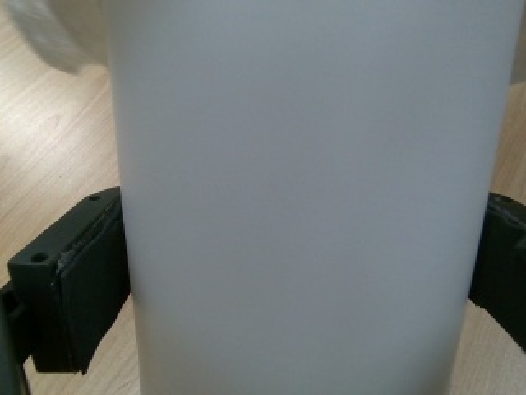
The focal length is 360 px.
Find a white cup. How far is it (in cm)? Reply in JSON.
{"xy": [309, 111], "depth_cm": 5.3}
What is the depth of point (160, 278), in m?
0.07
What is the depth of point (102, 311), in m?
0.08
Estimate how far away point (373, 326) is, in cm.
6.4
